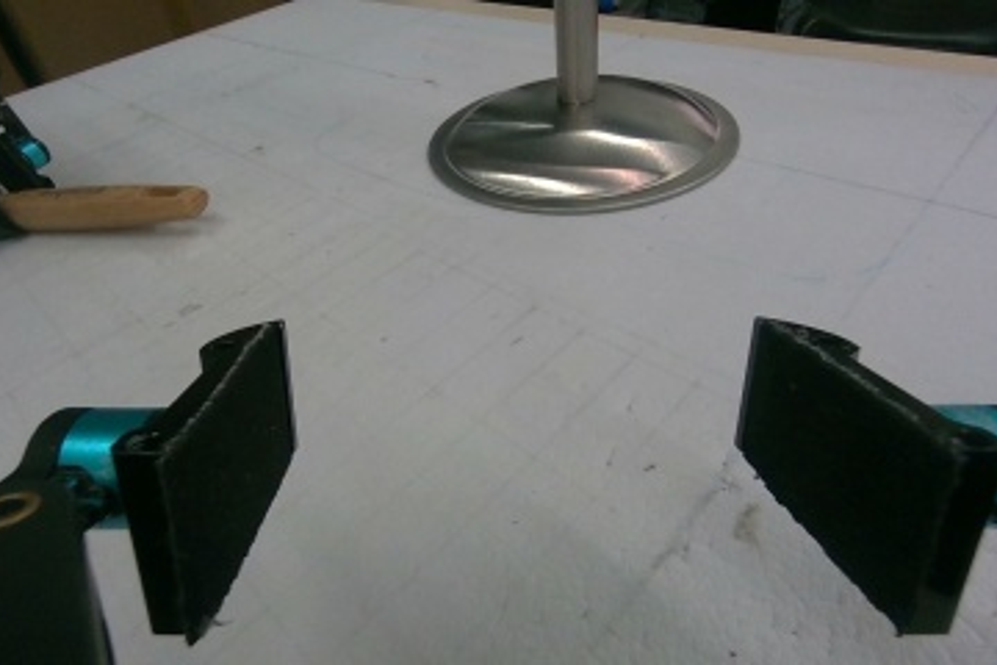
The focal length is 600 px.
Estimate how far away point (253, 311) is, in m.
0.224
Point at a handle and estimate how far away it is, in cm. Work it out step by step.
Position in the image: (109, 206)
Opposite edges: (103, 187), (103, 231)
Span in pixels = 231 - 187 = 44 px
Actual span: about 2.0 cm
Distance = focal length * actual span / span in pixels = 600 * 2.0 / 44 = 27.3 cm
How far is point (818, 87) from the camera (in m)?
0.305
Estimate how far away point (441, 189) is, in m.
0.276
